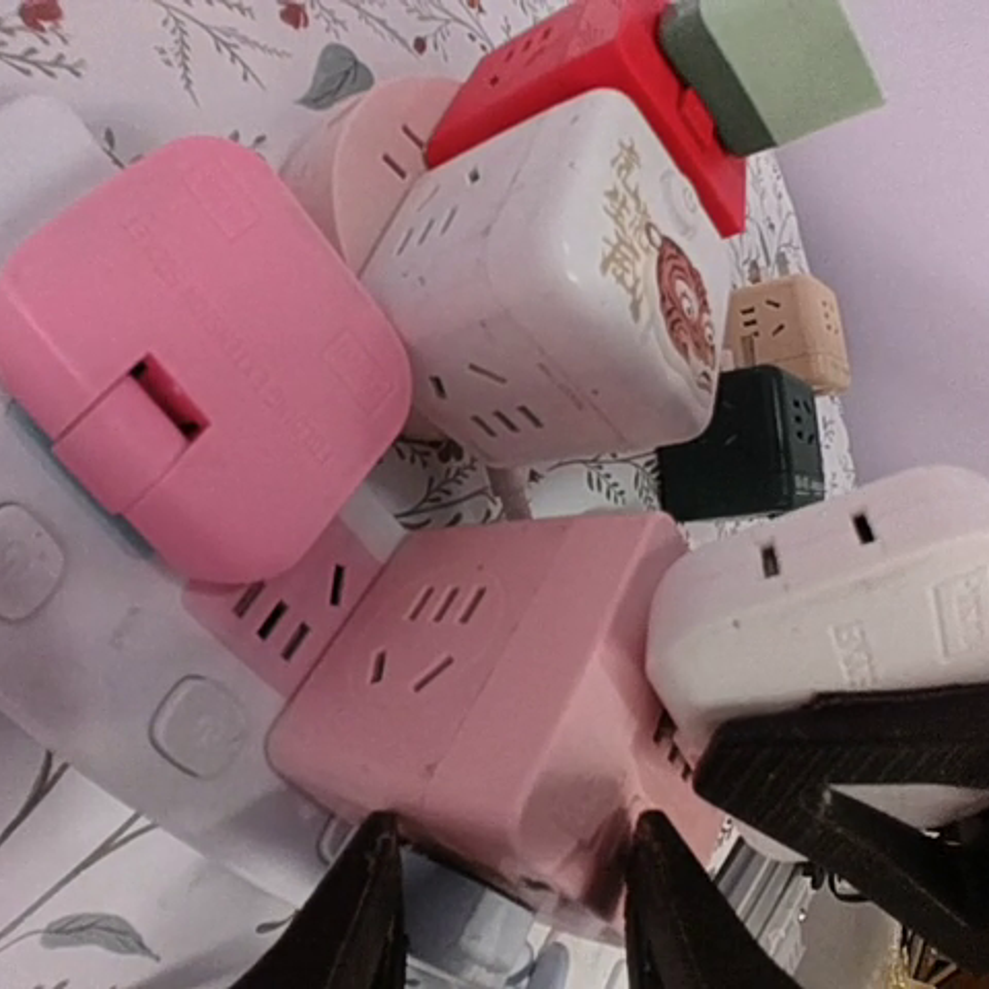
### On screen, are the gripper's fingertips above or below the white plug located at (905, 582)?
below

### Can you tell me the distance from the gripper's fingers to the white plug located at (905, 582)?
64mm

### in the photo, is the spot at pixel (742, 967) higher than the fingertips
no

